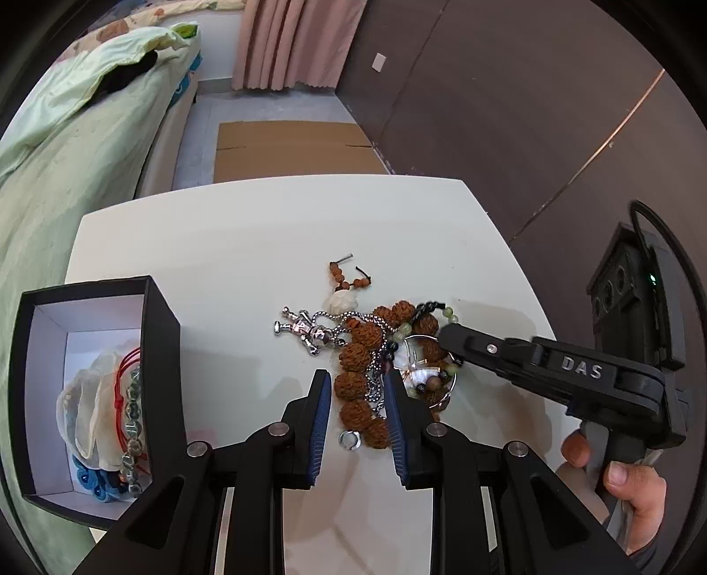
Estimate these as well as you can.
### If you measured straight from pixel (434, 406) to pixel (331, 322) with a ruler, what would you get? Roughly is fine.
approx. 0.09 meters

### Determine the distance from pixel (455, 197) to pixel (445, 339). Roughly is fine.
approx. 0.20 meters

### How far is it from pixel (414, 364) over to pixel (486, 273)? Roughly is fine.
approx. 0.14 meters

